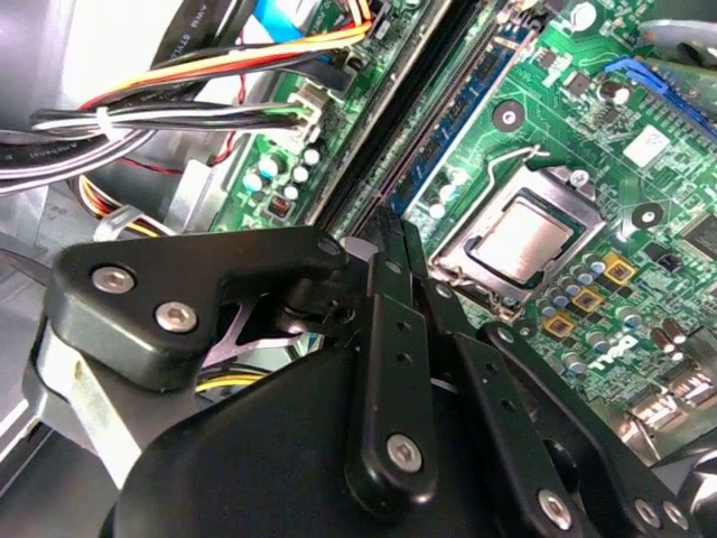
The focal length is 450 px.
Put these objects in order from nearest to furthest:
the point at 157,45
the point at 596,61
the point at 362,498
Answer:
1. the point at 362,498
2. the point at 157,45
3. the point at 596,61

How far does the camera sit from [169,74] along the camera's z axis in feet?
0.39

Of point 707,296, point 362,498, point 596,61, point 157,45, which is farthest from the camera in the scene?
point 707,296

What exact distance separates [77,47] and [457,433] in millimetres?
209

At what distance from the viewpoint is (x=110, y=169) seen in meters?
0.21

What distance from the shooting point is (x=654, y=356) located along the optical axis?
0.22 m

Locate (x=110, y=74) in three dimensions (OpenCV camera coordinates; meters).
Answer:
(-0.106, -0.082, 0.188)

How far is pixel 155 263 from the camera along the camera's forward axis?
8.3 centimetres

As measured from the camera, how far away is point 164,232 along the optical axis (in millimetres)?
193

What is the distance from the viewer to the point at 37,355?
80mm

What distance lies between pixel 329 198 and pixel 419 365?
11.2cm

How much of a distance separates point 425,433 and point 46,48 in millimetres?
218

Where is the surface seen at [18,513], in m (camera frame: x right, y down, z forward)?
(-0.140, 0.102, 0.181)

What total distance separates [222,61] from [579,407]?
126 millimetres

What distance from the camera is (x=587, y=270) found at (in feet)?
0.64

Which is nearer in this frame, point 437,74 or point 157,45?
point 157,45

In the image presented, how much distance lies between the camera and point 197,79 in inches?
4.77

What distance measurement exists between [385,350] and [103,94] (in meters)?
0.11

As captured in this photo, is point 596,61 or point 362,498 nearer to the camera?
point 362,498

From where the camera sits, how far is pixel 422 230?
197 mm

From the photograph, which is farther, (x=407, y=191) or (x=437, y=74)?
(x=407, y=191)

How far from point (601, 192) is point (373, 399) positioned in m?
0.15

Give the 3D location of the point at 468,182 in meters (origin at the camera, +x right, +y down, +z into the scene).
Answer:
(0.046, -0.034, 0.183)
